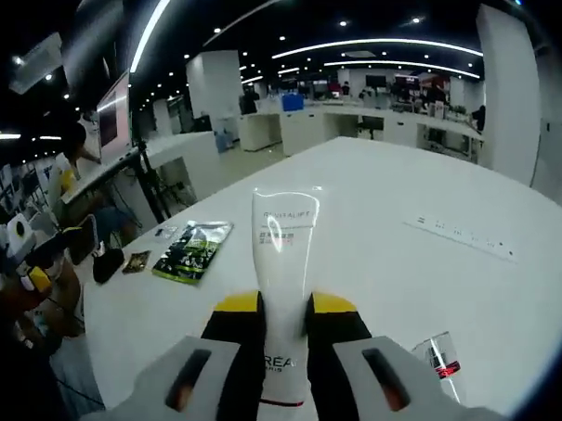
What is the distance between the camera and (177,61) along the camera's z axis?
10.730ft

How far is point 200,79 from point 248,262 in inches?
190.01

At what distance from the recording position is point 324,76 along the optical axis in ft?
15.856

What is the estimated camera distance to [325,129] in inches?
92.30

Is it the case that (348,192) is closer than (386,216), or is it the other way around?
(386,216)

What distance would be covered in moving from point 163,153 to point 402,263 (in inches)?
73.82

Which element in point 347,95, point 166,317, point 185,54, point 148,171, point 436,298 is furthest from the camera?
point 347,95

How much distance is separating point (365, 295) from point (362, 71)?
246.13 inches

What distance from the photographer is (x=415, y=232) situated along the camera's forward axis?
29.0 cm

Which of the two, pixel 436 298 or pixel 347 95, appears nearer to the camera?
pixel 436 298

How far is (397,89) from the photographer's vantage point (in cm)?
329.3

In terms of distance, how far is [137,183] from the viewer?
1348mm

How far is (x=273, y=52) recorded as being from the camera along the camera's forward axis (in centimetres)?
415.5

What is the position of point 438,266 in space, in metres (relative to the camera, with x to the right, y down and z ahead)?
(0.239, 0.087, 0.218)

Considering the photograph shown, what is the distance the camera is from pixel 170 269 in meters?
0.292

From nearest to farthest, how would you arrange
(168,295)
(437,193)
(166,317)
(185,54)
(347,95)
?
1. (166,317)
2. (168,295)
3. (437,193)
4. (185,54)
5. (347,95)

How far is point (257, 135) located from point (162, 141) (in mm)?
1762

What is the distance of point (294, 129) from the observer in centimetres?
262.4

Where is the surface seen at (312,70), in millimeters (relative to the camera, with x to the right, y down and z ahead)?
(943, -4335, 4875)

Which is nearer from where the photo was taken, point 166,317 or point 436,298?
point 436,298

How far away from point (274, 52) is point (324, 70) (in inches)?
64.39

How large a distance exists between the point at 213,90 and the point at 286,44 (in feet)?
7.863

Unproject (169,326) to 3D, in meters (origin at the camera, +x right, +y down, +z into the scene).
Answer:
(-0.153, 0.159, 0.201)
